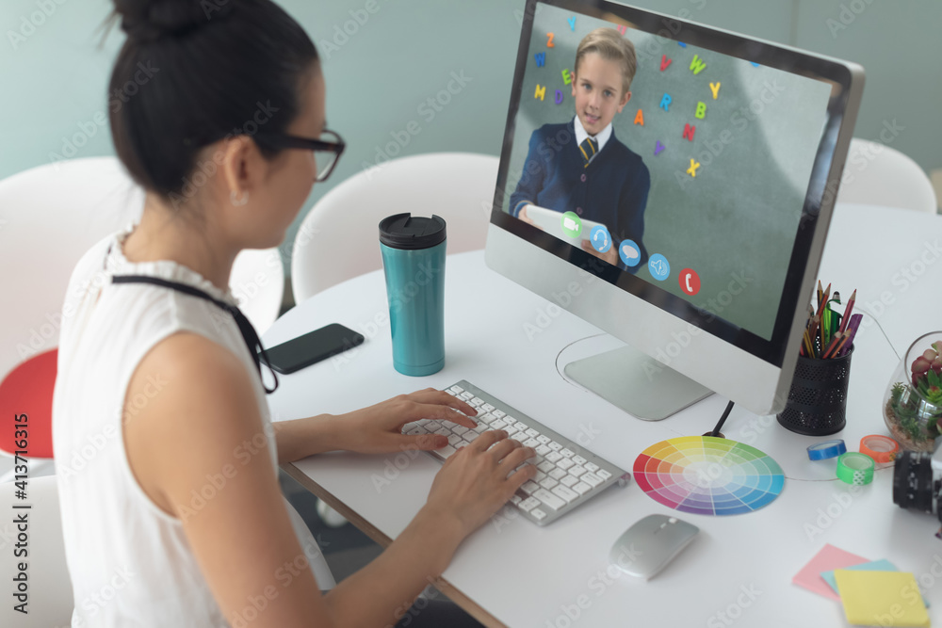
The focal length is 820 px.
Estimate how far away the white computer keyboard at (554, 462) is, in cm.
103.5
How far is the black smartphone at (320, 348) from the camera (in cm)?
135.4
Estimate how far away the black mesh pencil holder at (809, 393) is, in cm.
106.9
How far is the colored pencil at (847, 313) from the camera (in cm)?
106.2
